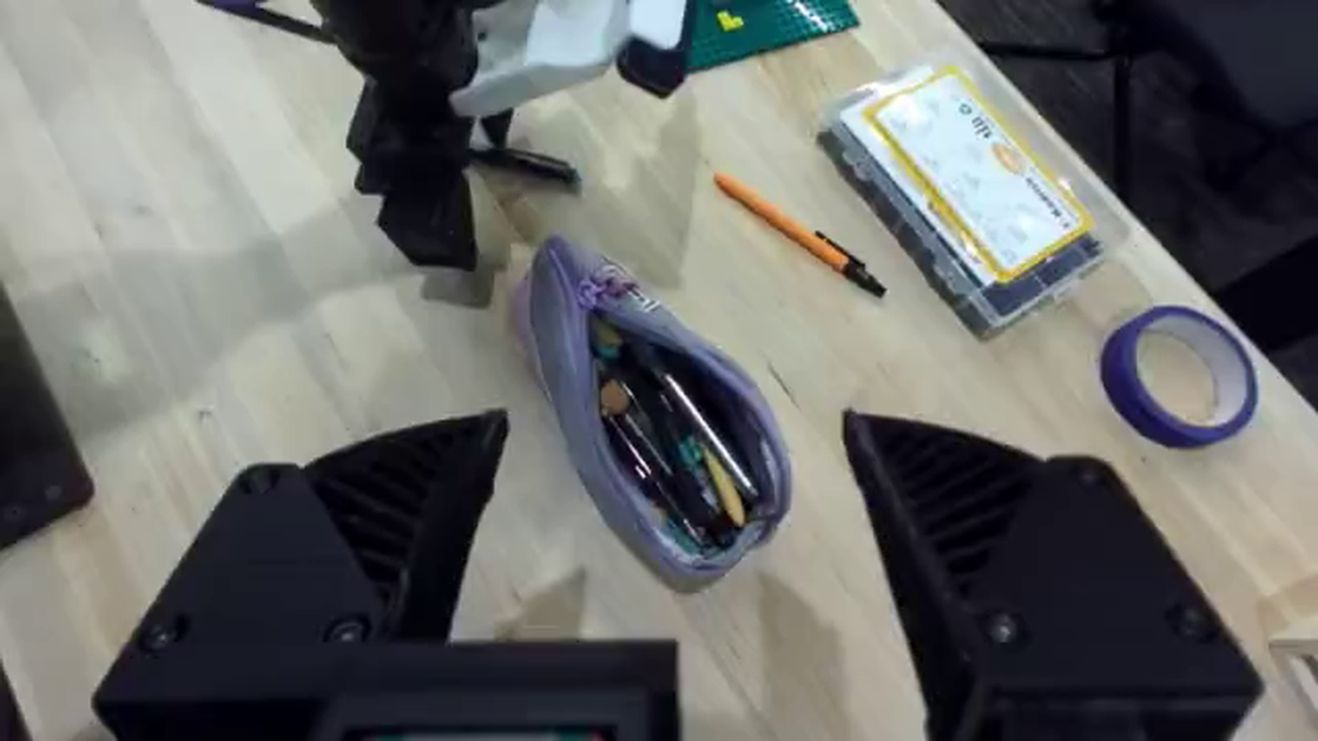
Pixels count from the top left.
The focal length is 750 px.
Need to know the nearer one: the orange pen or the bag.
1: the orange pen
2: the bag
2
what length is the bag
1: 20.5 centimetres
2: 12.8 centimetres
1
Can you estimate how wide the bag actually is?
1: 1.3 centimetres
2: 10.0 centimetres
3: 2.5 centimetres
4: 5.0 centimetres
2
